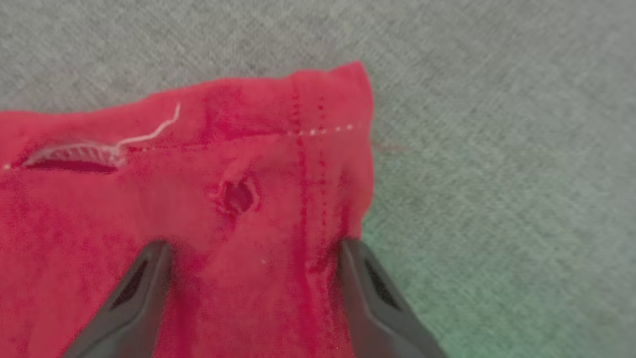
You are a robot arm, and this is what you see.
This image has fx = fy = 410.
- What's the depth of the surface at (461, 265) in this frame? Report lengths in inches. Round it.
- 5 inches.
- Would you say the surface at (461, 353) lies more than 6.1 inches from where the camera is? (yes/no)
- No.
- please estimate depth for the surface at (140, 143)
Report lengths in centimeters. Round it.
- 11 centimeters.
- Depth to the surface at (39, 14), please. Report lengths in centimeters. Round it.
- 11 centimeters.
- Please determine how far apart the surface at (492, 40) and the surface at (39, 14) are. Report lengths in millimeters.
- 133 millimeters.
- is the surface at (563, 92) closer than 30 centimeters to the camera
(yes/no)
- Yes.
